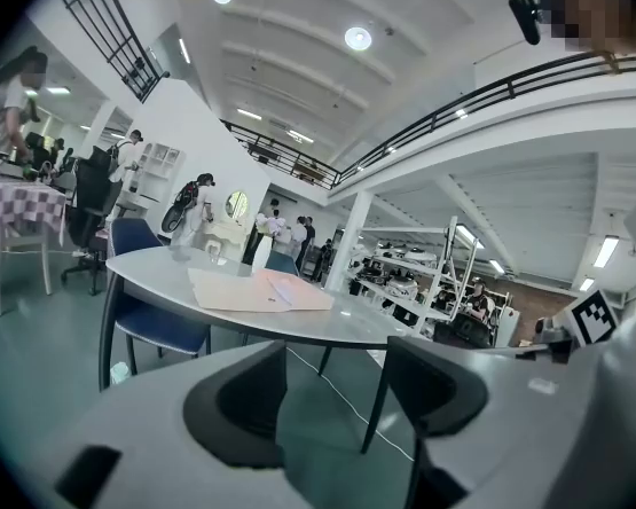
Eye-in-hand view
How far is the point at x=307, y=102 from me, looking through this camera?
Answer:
521 centimeters
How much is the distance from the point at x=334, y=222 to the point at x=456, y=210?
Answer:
391 centimeters
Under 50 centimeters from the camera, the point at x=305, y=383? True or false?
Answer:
false
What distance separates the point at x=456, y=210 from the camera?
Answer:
274 centimeters
